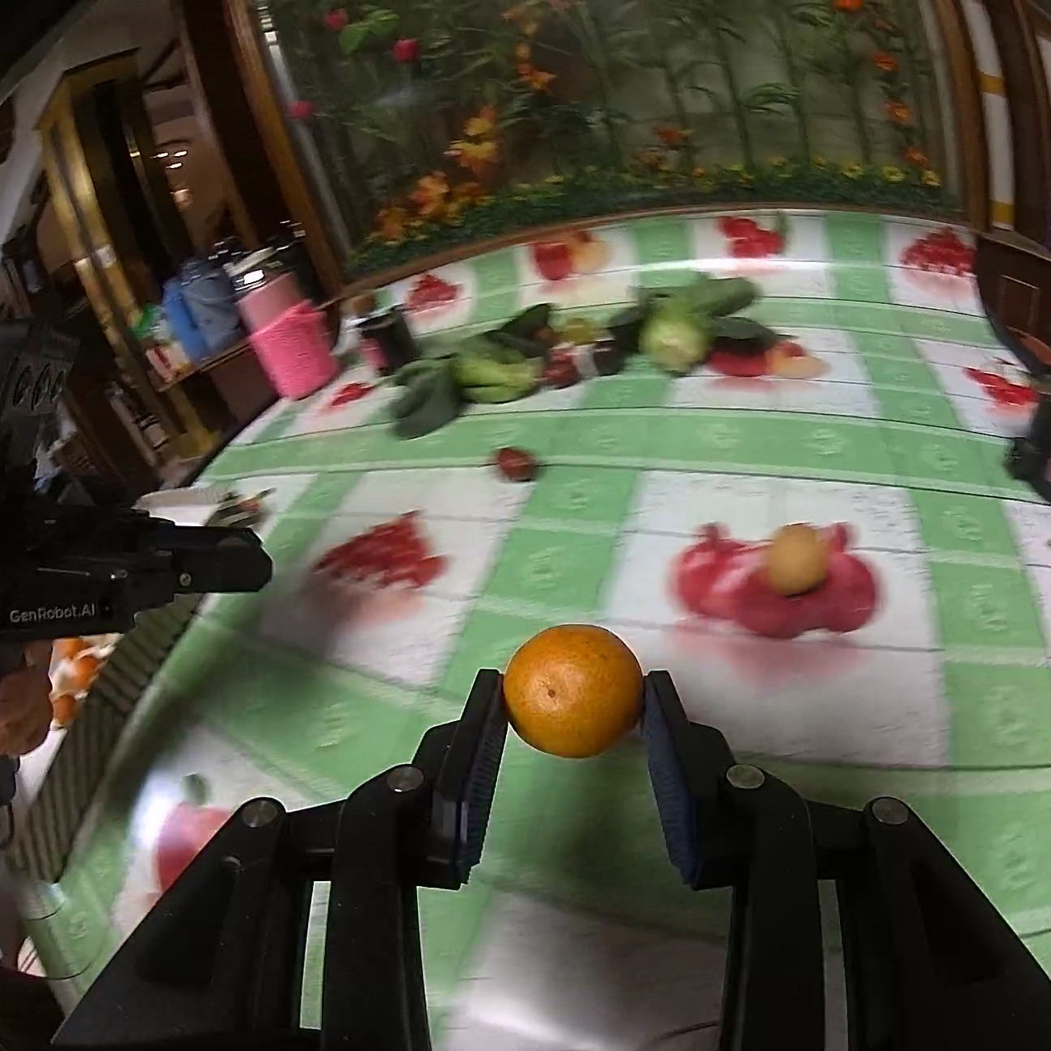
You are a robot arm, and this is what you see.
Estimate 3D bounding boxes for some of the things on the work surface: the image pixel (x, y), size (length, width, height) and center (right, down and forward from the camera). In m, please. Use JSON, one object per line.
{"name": "brown round fruit", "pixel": [796, 556], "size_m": [0.024, 0.019, 0.023], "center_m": [0.101, 0.015, 0.167]}

